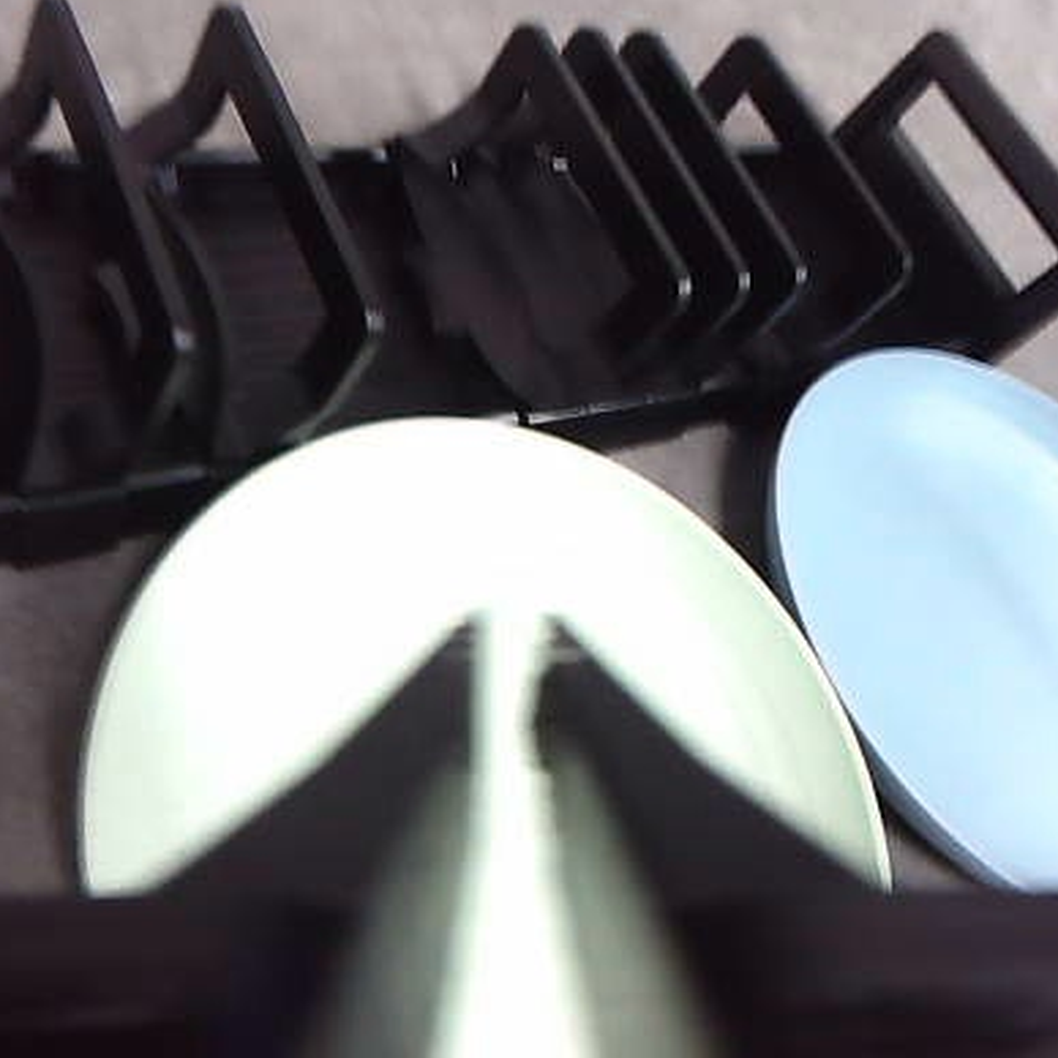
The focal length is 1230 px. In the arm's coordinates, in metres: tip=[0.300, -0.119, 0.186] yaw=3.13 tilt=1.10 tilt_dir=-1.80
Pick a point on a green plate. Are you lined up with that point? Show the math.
Green plate: at (331, 623)
Where the gripper would land, going straight down: below the image
Error right in the image ≈ 0.023 m
Error up in the image ≈ 0.105 m
Image right, in the arm's axes = (cos(yaw), sin(yaw)) = (cos(3.13), sin(3.13)) = (-1.000, 0.012)
Image up, in the arm's axes = (-sin(yaw), cos(yaw)) = (-0.012, -1.000)
Move = error right · image right + error up · image up = 0.023 · (-1.000, 0.012) + 0.105 · (-0.012, -1.000) = (-0.024, -0.105) m
Target = tip + move = (0.300, -0.119) + (-0.024, -0.105) = (0.276, -0.224) m
Length of the move = √((-0.024)² + (-0.105)²) = 0.108 m
Lined up (within 0.02 m)? 0.108 ≥ 0.02, so no
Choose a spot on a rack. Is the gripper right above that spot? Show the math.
Rack: at (560, 271)
Where the gripper would land, going straight down: below the image
Error right in the image ≈ 0.073 m
Error up in the image ≈ 0.221 m
Image right, in the arm's axes = (cos(yaw), sin(yaw)) = (cos(3.13), sin(3.13)) = (-1.000, 0.012)
Image up, in the arm's axes = (-sin(yaw), cos(yaw)) = (-0.012, -1.000)
Move = error right · image right + error up · image up = 0.073 · (-1.000, 0.012) + 0.221 · (-0.012, -1.000) = (-0.076, -0.220) m
Target = tip + move = (0.300, -0.119) + (-0.076, -0.220) = (0.224, -0.339) m
Length of the move = √((-0.076)² + (-0.220)²) = 0.233 m
Lined up (within 0.02 m)? 0.233 ≥ 0.02, so no
